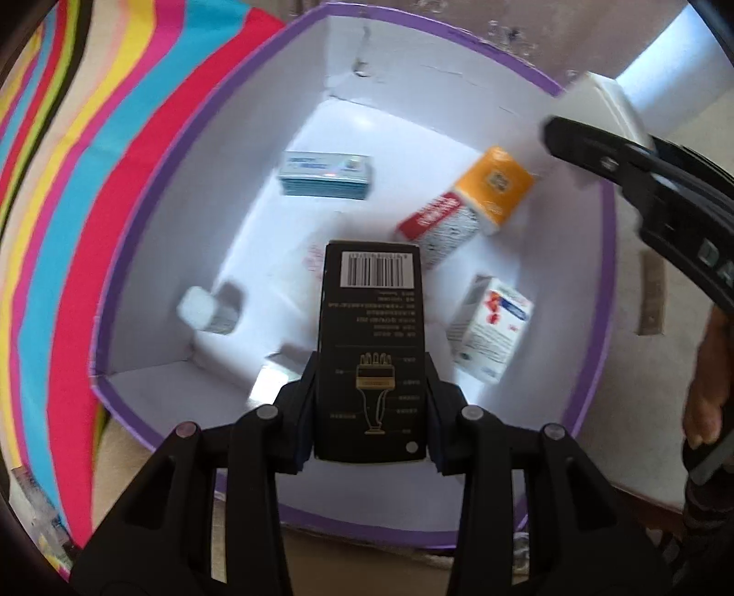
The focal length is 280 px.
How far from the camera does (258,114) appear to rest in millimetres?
151

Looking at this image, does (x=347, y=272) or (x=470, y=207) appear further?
(x=470, y=207)

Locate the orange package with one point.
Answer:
[496, 183]

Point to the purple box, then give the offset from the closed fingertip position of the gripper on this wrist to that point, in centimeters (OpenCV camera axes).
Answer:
[592, 358], offset (12.6, 0.4, -1.1)

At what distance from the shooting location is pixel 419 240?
209mm

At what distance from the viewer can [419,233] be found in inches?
8.29

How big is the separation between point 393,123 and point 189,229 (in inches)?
8.59

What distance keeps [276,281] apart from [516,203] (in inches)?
8.68

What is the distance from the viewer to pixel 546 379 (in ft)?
0.50

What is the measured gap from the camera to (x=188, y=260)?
0.493 ft

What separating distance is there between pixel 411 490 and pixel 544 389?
0.347 feet

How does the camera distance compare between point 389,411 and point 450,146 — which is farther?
point 450,146

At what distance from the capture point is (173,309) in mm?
149

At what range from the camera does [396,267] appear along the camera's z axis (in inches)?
4.30

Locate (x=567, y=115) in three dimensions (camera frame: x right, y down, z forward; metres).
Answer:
(0.163, -0.144, 0.157)

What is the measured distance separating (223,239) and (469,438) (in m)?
0.20

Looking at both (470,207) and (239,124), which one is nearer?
(239,124)

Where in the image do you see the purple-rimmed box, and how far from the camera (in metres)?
(608,256), 0.131 metres

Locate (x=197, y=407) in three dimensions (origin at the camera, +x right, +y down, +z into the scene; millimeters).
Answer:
(-103, 70, 134)

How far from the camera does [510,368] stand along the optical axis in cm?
19.8
